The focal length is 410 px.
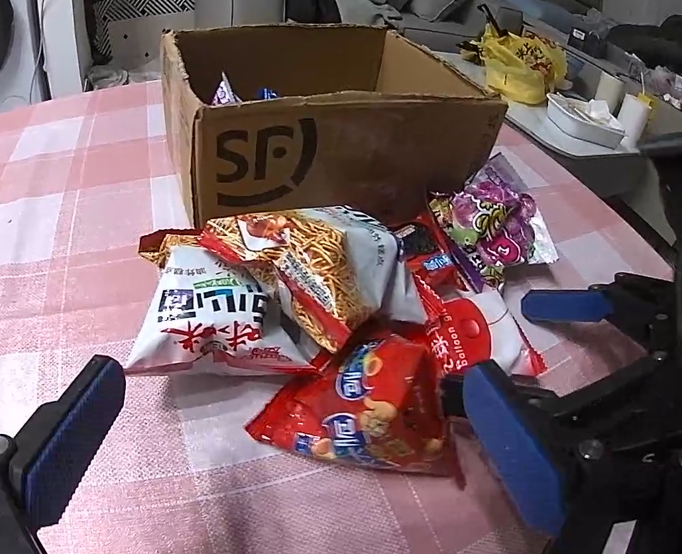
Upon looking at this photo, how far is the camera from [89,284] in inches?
9.37

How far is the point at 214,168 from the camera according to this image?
21.7cm

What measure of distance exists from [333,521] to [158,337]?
0.394 ft

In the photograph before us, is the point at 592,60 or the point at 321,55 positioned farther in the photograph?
the point at 592,60

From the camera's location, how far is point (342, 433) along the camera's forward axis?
0.527ft

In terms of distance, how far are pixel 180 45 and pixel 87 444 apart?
0.340 meters

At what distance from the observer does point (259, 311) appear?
19.4cm

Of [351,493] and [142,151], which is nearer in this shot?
[351,493]

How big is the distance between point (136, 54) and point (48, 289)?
2.199 metres

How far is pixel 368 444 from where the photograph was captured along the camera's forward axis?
157 mm

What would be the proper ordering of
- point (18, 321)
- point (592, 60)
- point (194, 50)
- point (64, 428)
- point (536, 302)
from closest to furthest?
point (64, 428), point (18, 321), point (536, 302), point (194, 50), point (592, 60)

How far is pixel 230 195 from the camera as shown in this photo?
23.5cm

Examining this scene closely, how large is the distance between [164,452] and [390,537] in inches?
4.60

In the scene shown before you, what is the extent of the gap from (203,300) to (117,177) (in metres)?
0.217

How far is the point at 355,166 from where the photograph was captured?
26.3 cm

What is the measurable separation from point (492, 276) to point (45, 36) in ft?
5.862

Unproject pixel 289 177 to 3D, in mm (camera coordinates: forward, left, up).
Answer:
(246, 31, 61)

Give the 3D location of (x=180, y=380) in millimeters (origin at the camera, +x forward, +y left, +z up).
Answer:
(205, 85, -58)

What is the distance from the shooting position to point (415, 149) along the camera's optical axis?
10.72 inches

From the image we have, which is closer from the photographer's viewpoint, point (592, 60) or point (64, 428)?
point (64, 428)

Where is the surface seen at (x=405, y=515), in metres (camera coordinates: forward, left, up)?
(0.175, -0.034, -0.117)

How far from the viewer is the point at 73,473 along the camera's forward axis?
7.4 cm

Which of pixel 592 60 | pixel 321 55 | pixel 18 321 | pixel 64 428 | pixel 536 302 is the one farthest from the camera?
pixel 592 60
